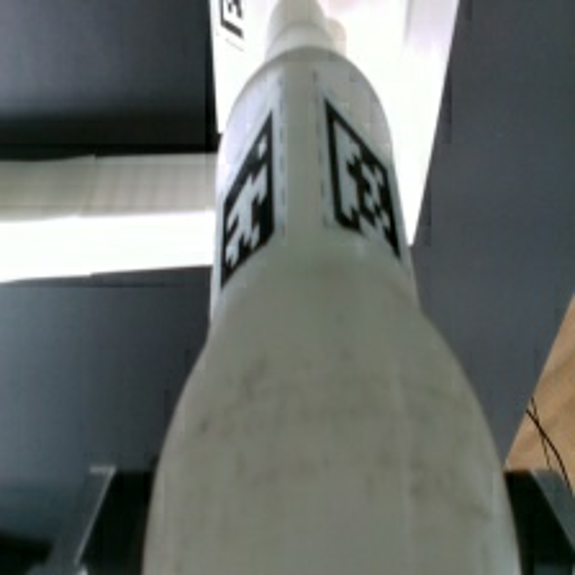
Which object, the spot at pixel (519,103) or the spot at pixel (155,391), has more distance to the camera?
the spot at pixel (155,391)
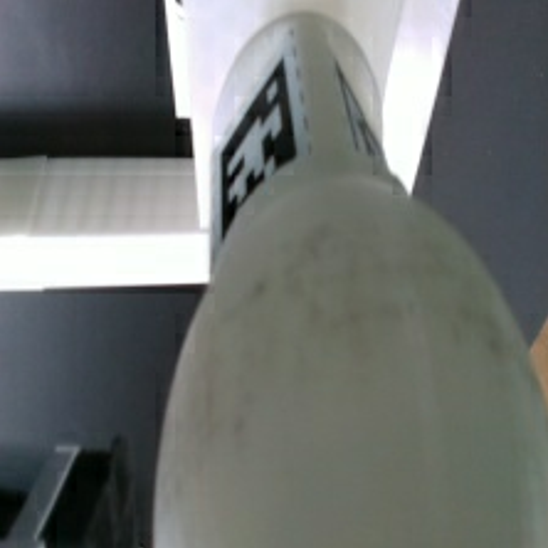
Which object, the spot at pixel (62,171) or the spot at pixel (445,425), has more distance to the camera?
the spot at pixel (62,171)
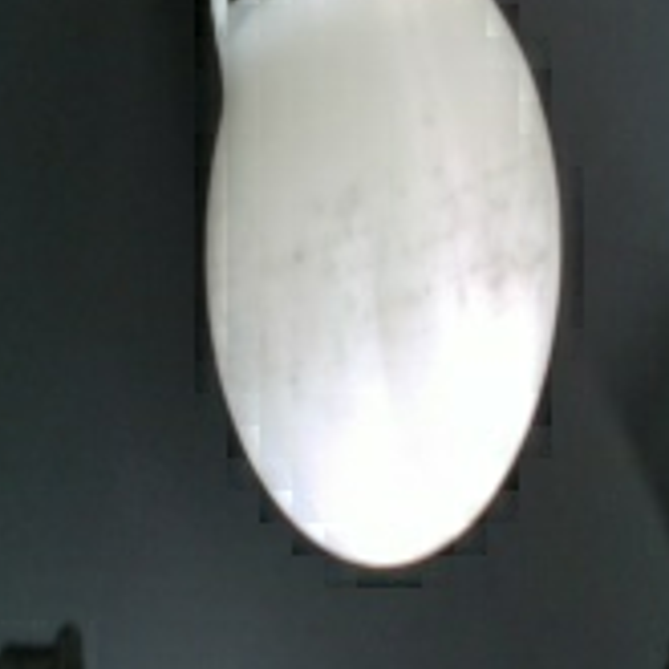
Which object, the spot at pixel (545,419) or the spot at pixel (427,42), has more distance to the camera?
the spot at pixel (545,419)
